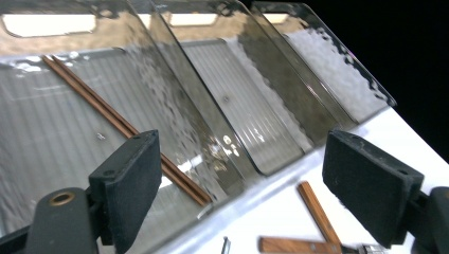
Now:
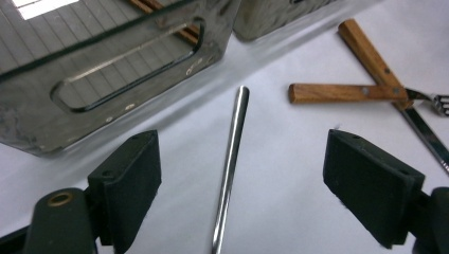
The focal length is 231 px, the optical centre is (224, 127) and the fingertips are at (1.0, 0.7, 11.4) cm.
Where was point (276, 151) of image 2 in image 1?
out of view
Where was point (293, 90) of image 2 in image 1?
[262, 243]
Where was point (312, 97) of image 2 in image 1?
[276, 250]
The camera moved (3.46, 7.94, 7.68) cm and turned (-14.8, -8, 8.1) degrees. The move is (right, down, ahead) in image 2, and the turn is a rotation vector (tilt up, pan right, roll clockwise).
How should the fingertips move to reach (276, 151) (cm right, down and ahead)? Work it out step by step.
In image 1: out of view, so can't triangulate
Depth: about 17.3 cm
Right of the camera = (x - centre x) * depth / focal length = (276 - 224) * 17.3 / 231 = 3.9 cm
Down from the camera = (y - centre y) * depth / focal length = (151 - 127) * 17.3 / 231 = 1.8 cm
From the fingertips = (right, down, depth) - fingertips = (3.9, 1.8, 17.3) - (1.0, 0.7, 11.4) = (2.9, 1.1, 5.9) cm
Between the fingers? no
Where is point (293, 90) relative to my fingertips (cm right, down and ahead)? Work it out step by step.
In image 1: (262, 243)
Lens distortion: small
Corrected for the turn = (262, 243) rotated by (14.8, 8, -8.1) degrees = (303, 170)
Disparity in y = 170 - 90 = 80 px
Pixels from centre = 170 - 127 = 43 px
Depth = (focal length * move down - pixels from centre * move ahead) / disparity = (231 * 7.94 - 43 * 7.68) / 80 = (1834.14 - 330.24) / 80 = 1503.9 / 80 = 18.8 cm
Right of the camera = (x - centre x) * depth / focal length = (293 - 224) * 18.8 / 231 = 5.6 cm
Down from the camera = (y - centre y) * depth / focal length = (90 - 127) * 18.8 / 231 = -3.0 cm
From the fingertips = (right, down, depth) - fingertips = (5.6, -3.0, 18.8) - (1.0, 0.7, 11.4) = (4.6, -3.7, 7.4) cm
Between the fingers? no
